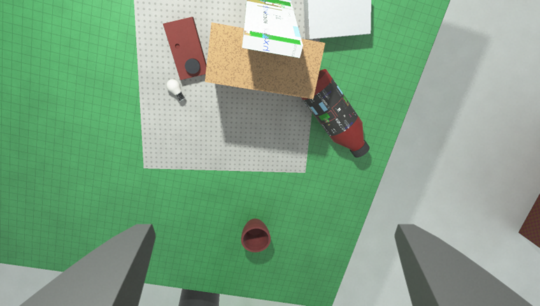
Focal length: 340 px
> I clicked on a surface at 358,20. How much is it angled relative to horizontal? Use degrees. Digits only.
0
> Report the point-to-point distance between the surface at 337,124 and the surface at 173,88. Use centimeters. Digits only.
25.7
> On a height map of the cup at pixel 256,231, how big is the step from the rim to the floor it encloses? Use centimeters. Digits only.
3.8
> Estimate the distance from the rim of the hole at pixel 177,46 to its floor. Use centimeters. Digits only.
0.4
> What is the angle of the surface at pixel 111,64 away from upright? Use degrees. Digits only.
90
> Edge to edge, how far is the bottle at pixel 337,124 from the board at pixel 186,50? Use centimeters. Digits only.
13.8
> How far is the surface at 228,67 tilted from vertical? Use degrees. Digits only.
90
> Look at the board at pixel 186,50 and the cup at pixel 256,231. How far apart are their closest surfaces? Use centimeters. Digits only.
26.4
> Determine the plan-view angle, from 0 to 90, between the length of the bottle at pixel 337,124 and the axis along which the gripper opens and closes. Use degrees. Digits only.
53
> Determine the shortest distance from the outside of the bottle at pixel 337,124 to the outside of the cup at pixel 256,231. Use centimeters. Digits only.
18.9
